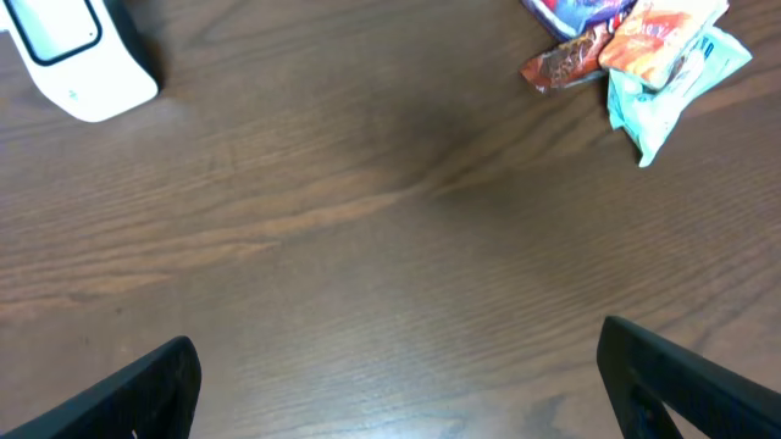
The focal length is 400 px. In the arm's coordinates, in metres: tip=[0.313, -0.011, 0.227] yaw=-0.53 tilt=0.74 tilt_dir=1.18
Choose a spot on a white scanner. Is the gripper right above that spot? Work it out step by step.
White scanner: pixel (77, 38)
Spot straight below the gripper: (422, 347)
Error right in the image ≈ -0.307 m
Error up in the image ≈ 0.264 m
Image right, in the arm's axes = (cos(yaw), sin(yaw)) = (cos(-0.53), sin(-0.53)) = (0.863, -0.506)
Image up, in the arm's axes = (-sin(yaw), cos(yaw)) = (0.506, 0.863)
Move = error right × image right + error up × image up = -0.307 × (0.863, -0.506) + 0.264 × (0.506, 0.863) = (-0.131, 0.383) m
Target = tip + move = (0.313, -0.011) + (-0.131, 0.383) = (0.182, 0.372) m
Length of the move = √((-0.131)² + 0.383²) = 0.405 m
Lined up (within 0.02 m)? 0.405 ≥ 0.02, so no
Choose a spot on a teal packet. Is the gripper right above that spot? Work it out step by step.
Teal packet: pixel (647, 110)
Spot straight below the gripper: (422, 347)
Error right in the image ≈ 0.180 m
Error up in the image ≈ 0.180 m
Image right, in the arm's axes = (cos(yaw), sin(yaw)) = (cos(-0.53), sin(-0.53)) = (0.863, -0.506)
Image up, in the arm's axes = (-sin(yaw), cos(yaw)) = (0.506, 0.863)
Move = error right × image right + error up × image up = 0.180 × (0.863, -0.506) + 0.180 × (0.506, 0.863) = (0.246, 0.064) m
Target = tip + move = (0.313, -0.011) + (0.246, 0.064) = (0.559, 0.053) m
Length of the move = √(0.246² + 0.064²) = 0.254 m
Lined up (within 0.02 m)? 0.254 ≥ 0.02, so no
